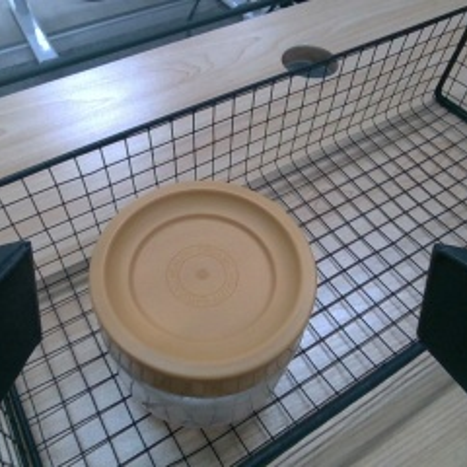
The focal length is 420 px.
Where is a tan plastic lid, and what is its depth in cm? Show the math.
Location: (203, 267)
Edge pixels: (90, 288), (314, 288)
Size in the image = 314 - 90 = 224 px
Actual size ~ 7.4 cm
Distance = focal length * actual size / size in the image = 420 * 7.4 / 224 = 13.9 cm
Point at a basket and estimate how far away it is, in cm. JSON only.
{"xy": [421, 150], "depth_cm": 30.3}
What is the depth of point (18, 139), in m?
0.31
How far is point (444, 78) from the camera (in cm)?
32.7
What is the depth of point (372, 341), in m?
0.22
